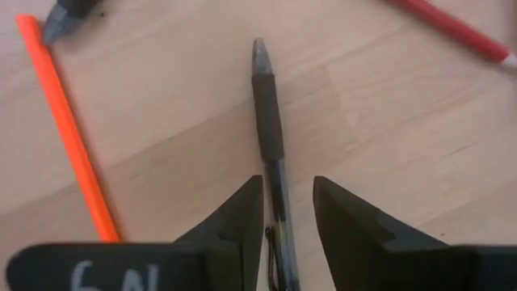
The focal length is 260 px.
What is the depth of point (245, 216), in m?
0.07
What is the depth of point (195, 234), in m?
0.06
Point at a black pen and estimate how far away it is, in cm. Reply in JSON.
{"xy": [279, 233], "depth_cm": 12.7}
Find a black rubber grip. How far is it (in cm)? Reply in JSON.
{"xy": [262, 81], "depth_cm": 12.0}
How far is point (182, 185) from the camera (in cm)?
13.1
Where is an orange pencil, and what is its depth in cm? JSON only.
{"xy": [27, 23], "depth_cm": 11.6}
